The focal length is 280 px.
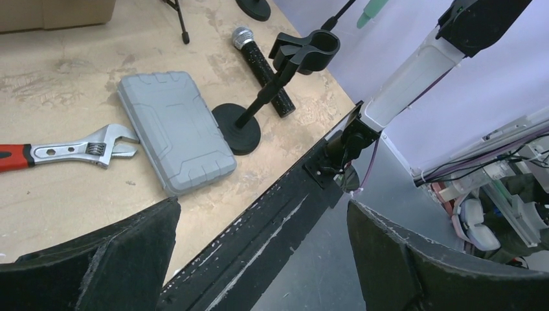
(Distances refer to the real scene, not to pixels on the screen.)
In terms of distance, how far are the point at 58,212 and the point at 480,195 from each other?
4.775 ft

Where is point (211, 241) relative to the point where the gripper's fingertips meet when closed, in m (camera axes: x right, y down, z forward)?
(-0.096, 0.104, 0.278)

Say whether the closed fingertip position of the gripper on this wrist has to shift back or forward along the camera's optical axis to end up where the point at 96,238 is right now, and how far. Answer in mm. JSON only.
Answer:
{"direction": "back", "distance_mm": 61}

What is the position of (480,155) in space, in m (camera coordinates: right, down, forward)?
(0.527, -0.007, 0.721)

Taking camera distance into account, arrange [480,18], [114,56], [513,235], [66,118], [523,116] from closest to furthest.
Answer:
[480,18] → [66,118] → [114,56] → [523,116] → [513,235]

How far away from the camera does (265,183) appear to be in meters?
0.531

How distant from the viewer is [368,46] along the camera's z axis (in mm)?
796

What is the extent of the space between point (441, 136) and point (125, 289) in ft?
2.915

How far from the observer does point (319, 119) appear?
722 millimetres

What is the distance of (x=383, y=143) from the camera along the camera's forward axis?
0.849 meters

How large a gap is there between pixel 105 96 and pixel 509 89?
2.894 feet

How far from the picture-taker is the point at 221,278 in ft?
1.324

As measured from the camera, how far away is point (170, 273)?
0.372 metres

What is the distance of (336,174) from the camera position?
64.1cm

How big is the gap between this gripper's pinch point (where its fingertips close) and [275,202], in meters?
0.376

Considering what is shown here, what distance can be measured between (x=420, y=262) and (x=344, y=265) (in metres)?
0.513

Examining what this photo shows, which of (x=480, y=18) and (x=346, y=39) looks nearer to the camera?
(x=480, y=18)

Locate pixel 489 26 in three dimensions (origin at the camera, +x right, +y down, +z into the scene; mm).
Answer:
(273, -170, 355)

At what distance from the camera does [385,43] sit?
2.522 ft

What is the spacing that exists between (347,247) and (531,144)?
0.530 meters

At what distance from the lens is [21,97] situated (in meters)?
0.360

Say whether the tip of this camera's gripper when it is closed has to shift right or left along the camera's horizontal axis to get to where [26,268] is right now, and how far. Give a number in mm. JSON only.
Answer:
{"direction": "left", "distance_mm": 44}

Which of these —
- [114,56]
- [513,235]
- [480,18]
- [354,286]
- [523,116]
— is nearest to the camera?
[480,18]

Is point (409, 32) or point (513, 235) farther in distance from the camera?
point (513, 235)

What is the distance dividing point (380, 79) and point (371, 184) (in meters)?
0.324

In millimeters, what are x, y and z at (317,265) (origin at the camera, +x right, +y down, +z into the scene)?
(71, 197, 508)

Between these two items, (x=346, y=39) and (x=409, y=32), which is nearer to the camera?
(x=409, y=32)
